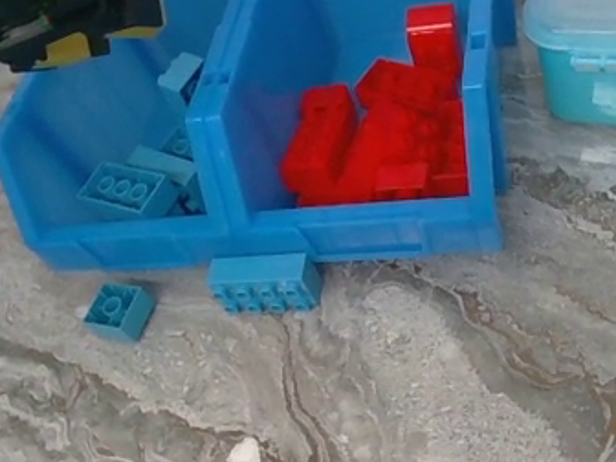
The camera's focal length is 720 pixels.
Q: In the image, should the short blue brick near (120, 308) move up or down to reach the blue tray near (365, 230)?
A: Up
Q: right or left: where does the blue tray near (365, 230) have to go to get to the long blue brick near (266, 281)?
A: Left
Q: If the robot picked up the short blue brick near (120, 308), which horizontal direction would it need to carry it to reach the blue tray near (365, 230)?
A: Right
